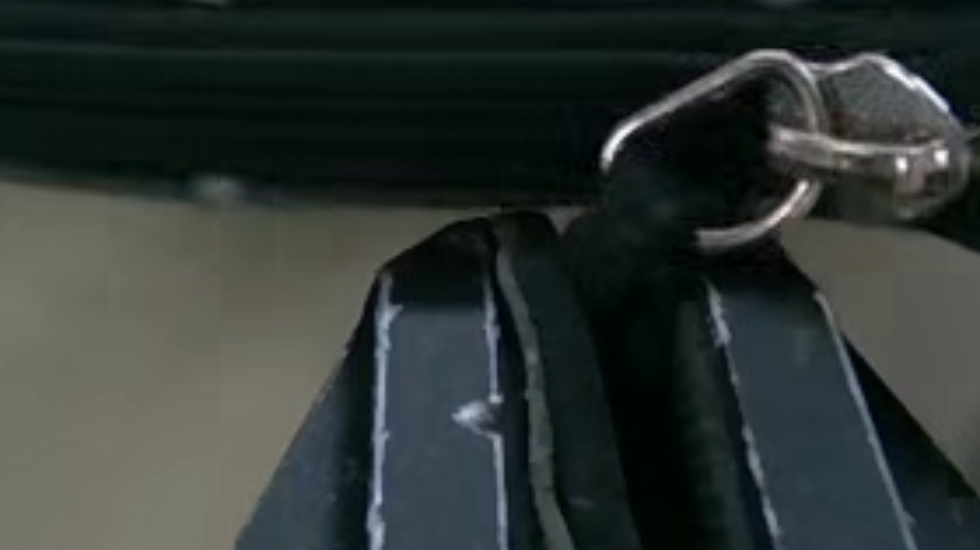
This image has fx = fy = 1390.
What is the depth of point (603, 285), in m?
0.078
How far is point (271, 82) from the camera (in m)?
0.096
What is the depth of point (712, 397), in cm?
6.9
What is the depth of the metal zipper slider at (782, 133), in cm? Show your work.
Real span ≈ 1.0 cm
Edge pixels: (769, 49), (797, 218)
Apparent span = √((797 − 769)² + (218 − 49)²) = 171 px
Distance from the camera = focal length × real span / apparent span = 1390 × 1.0 / 171 = 8.1 cm
